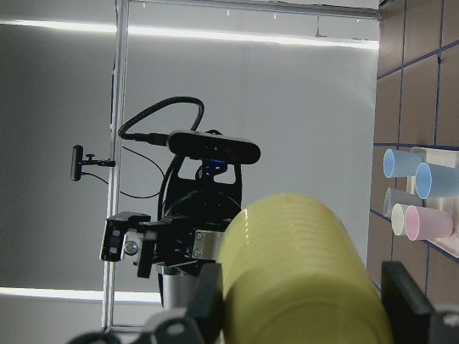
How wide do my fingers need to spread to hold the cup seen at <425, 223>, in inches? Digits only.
2.5
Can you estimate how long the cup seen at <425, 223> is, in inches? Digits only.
3.9
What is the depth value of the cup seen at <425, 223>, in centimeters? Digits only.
84.0
